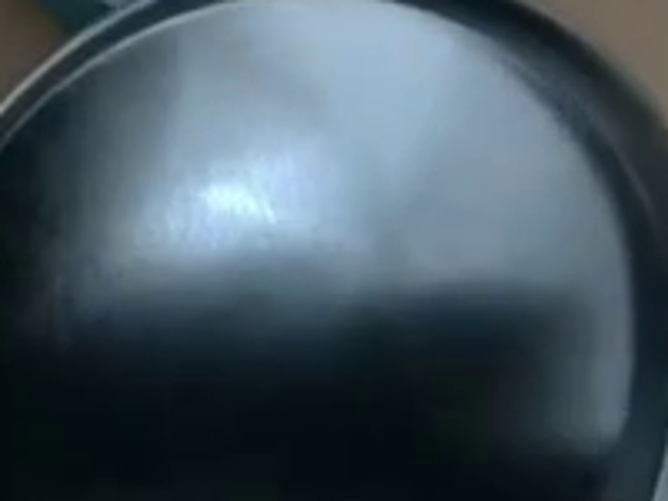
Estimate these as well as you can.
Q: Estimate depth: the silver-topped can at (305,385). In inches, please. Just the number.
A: 3.2
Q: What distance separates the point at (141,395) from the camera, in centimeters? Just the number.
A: 7.9
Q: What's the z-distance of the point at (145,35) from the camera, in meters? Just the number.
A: 0.078
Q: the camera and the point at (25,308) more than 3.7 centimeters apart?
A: yes
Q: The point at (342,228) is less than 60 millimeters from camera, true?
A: no
